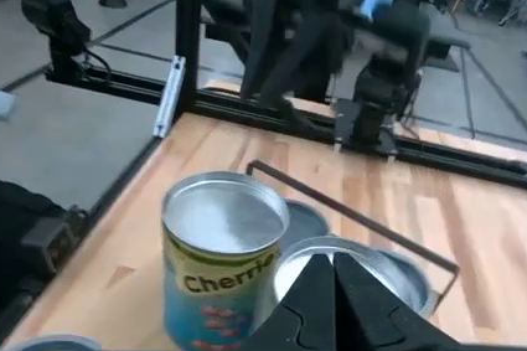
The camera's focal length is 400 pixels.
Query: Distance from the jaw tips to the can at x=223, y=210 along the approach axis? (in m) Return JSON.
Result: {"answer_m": 0.110}
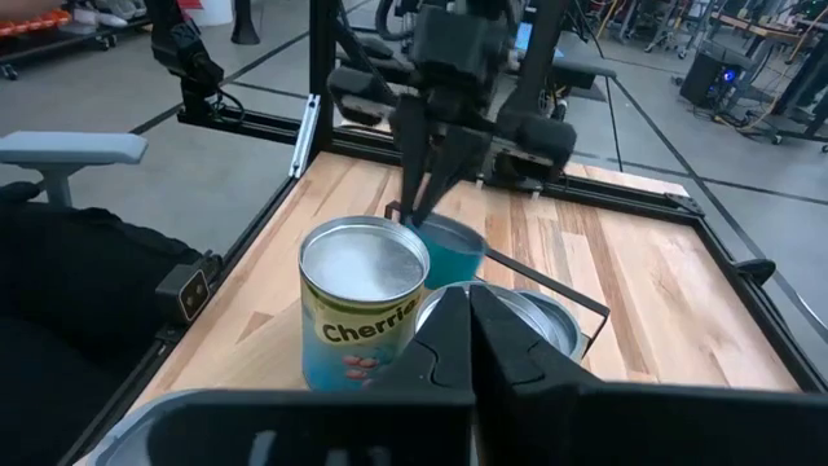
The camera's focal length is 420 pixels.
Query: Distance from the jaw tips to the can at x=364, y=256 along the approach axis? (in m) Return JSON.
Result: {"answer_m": 0.109}
